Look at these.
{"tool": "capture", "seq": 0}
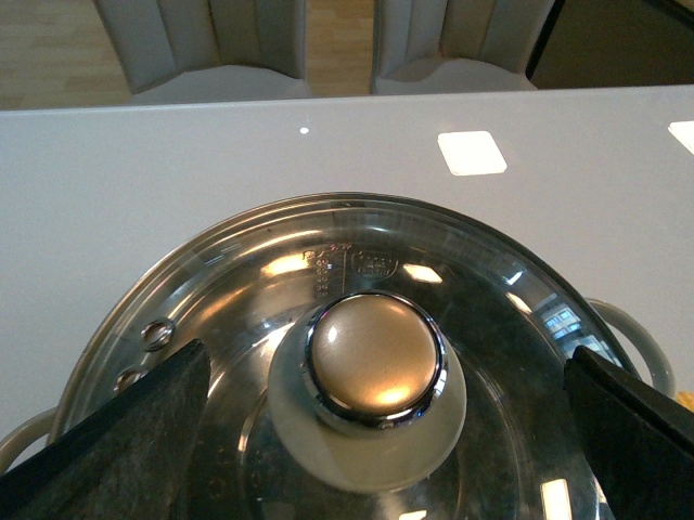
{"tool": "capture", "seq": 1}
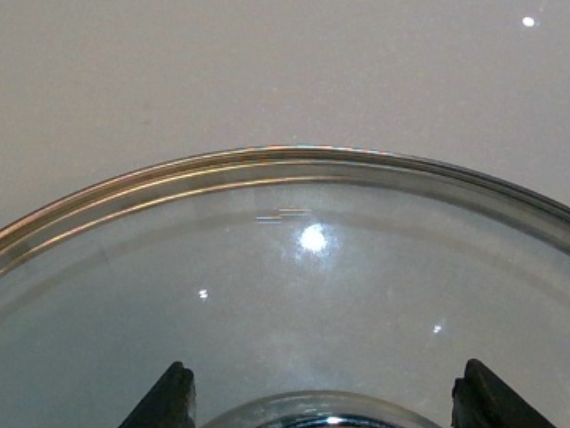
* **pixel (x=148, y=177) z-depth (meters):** 0.18
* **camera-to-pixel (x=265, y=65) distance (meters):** 0.24
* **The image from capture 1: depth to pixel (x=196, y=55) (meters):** 0.24
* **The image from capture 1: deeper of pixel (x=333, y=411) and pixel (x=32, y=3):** pixel (x=32, y=3)
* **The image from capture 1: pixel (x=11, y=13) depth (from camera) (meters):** 0.25
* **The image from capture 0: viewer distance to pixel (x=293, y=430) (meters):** 0.13
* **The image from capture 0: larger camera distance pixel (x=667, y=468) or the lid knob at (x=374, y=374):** lid knob at (x=374, y=374)
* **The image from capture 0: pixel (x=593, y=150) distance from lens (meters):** 0.54
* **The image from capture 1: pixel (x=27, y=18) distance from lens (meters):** 0.25
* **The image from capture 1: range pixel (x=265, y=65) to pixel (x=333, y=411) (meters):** 0.18
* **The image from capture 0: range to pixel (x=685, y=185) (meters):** 0.50
